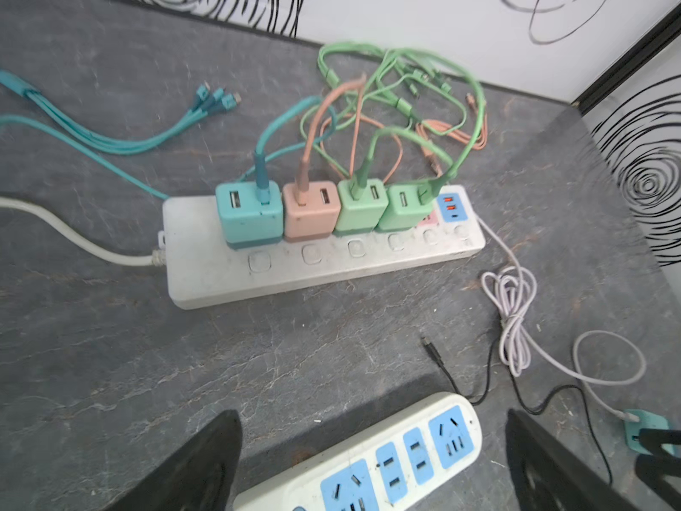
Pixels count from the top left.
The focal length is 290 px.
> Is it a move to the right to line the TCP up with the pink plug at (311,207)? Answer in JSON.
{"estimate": false}
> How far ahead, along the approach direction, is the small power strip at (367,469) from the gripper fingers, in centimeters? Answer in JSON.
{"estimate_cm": 5.5}
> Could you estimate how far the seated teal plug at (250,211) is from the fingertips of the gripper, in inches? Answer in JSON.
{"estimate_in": 5.8}
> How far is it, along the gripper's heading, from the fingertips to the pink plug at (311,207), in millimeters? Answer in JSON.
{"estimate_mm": 137}
